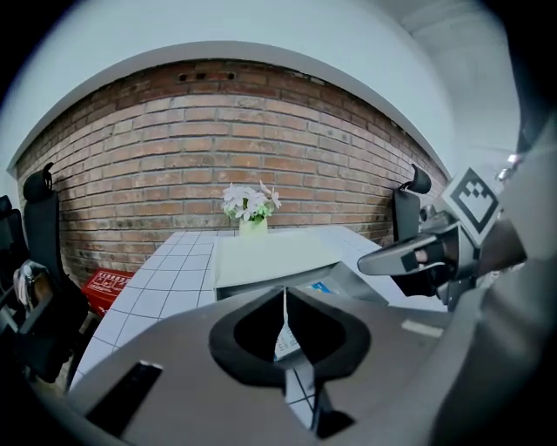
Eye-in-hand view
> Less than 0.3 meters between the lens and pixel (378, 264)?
Yes.
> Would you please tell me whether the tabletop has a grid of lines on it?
Yes, it does.
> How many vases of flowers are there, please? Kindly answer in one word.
One
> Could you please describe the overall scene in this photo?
A white tiled table stands in front of a brick wall, with a pale open box and a vase of flowers on it. Dark chairs are visible on both sides, and parts of robotic equipment appear in the foreground and on the right.
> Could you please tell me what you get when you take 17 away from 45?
Twenty-eight (28).
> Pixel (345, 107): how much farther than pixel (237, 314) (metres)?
Roughly 0.42 meters.
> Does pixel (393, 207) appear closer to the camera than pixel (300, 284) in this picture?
No.
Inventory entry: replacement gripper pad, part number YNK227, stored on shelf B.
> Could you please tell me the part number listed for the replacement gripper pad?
The part number listed is YNK227.
